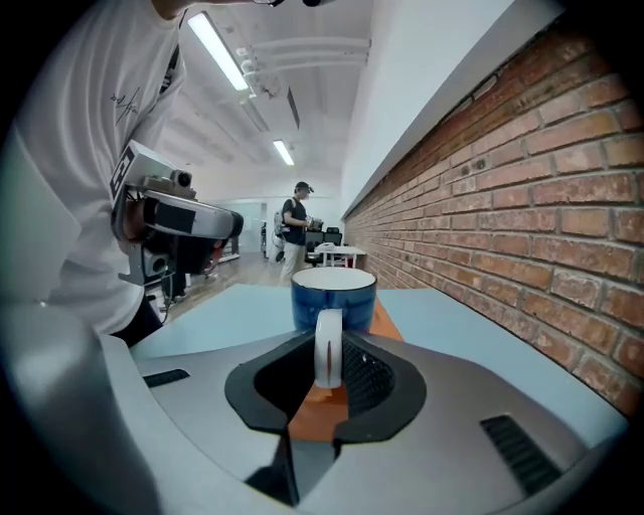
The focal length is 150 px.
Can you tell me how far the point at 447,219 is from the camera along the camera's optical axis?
1.549 feet

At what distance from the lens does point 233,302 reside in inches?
15.84

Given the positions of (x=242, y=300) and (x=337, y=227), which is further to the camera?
(x=337, y=227)

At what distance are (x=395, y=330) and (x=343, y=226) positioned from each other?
4.304m

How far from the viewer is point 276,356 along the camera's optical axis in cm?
6.8

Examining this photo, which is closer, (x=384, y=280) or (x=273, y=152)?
(x=384, y=280)

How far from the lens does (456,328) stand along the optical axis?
0.275 m

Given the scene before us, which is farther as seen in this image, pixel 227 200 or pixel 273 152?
pixel 227 200

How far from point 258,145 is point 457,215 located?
4.016 meters

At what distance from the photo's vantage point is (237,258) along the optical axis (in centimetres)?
442.4

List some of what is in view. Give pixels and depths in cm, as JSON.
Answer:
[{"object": "mug", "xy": [334, 295], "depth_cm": 11.1}]

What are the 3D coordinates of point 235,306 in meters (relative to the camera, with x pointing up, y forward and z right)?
(-0.136, 0.381, -0.264)

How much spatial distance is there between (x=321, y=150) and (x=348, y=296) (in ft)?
13.216

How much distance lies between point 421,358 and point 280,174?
4804 millimetres

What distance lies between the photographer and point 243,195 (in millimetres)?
3898

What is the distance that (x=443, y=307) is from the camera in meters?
0.383

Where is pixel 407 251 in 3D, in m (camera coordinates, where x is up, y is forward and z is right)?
(0.034, 0.789, 0.428)

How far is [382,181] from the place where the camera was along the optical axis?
3.830 feet
